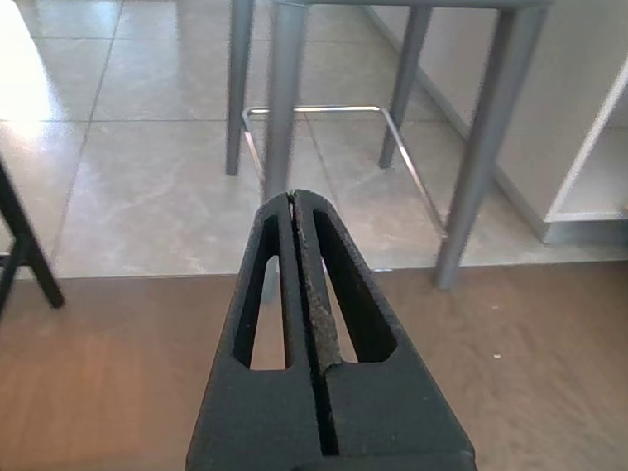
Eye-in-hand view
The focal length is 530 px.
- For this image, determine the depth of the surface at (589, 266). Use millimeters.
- 1178 mm.
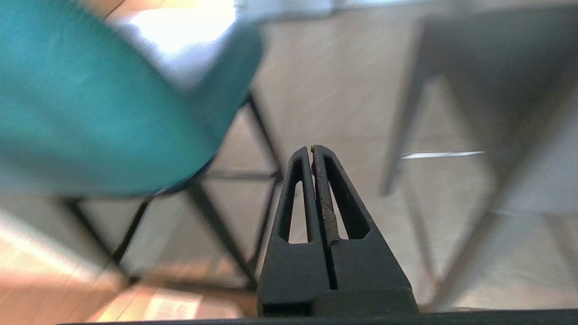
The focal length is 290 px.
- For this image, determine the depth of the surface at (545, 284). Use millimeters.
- 730 mm.
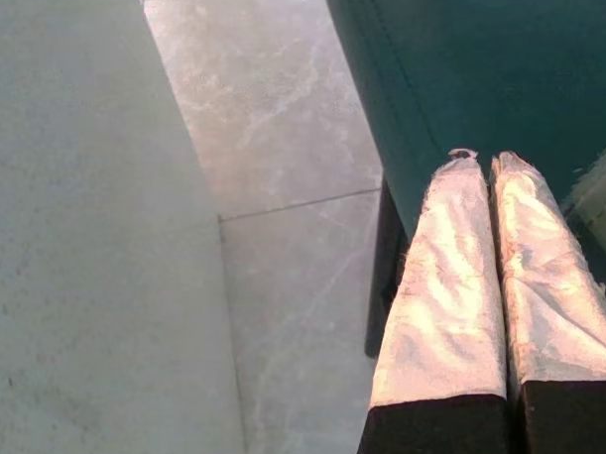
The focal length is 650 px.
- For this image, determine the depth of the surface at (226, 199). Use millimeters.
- 1024 mm.
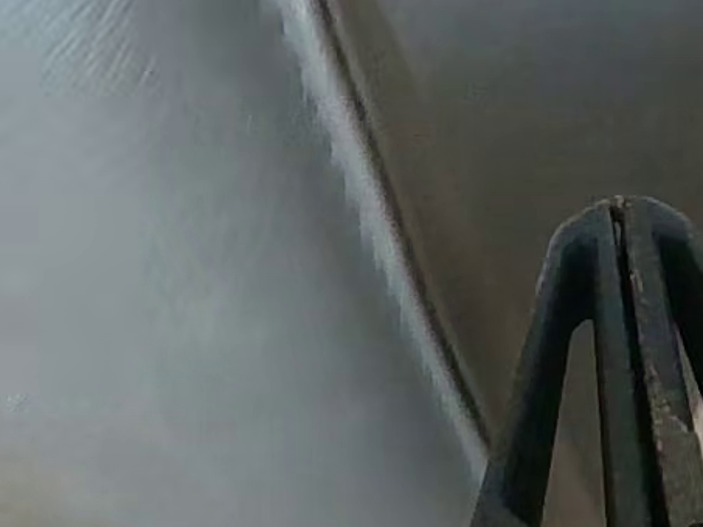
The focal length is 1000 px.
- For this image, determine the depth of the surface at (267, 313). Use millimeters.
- 116 mm.
